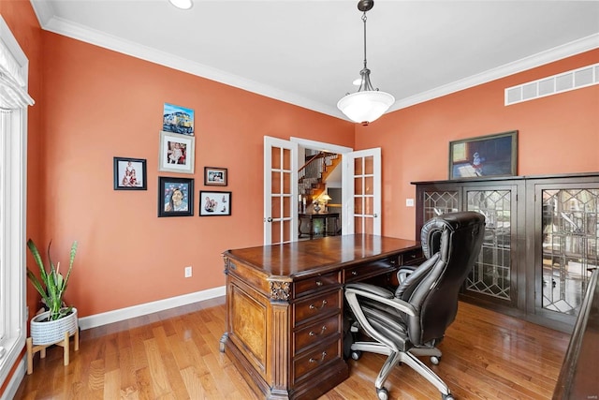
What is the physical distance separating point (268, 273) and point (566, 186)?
9.28ft

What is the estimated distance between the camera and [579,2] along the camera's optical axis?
200 cm

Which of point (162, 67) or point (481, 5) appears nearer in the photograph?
point (481, 5)

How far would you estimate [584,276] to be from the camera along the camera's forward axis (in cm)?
228

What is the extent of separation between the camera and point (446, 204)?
3125 millimetres

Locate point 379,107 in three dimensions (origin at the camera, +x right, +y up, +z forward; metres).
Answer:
(0.63, 0.73, 1.98)

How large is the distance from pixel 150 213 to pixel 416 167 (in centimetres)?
365

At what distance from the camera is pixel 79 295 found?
235 centimetres

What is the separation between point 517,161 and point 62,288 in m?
4.63

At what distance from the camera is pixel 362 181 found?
444 centimetres

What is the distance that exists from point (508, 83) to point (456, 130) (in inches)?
27.9

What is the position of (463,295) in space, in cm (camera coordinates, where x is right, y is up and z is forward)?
(196, -114, 298)

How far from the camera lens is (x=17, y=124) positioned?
1.74 metres

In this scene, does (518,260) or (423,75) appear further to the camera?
(423,75)

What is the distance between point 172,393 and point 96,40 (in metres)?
3.10

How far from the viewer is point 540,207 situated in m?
2.47

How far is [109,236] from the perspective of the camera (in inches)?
97.9

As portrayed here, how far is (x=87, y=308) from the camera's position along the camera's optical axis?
2.39m

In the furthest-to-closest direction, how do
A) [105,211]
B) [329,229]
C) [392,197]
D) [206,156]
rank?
[329,229]
[392,197]
[206,156]
[105,211]

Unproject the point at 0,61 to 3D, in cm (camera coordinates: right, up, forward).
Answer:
(-170, 79, 142)

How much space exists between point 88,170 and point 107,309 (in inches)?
54.2

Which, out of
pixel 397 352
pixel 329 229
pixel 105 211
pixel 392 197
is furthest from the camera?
pixel 329 229
